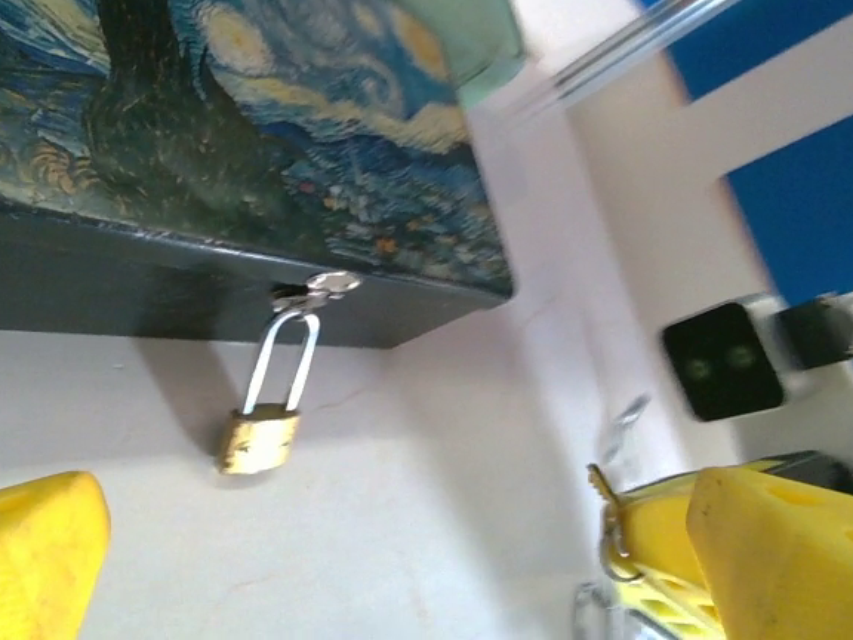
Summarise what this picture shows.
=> A dark box with a swirling painted night scene on its lid has a padlock hanging from its clasp, with yellow gripper fingers at the lower edges and blurry objects to the right.
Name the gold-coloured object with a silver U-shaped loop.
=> A padlock
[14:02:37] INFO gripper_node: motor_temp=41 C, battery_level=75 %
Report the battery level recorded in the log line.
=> The battery level is 75 %.
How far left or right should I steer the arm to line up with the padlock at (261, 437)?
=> About 2.1 inches to the left, I think.
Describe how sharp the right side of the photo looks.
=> Somewhat blurry
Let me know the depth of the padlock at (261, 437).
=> Maybe 9.3 inches.
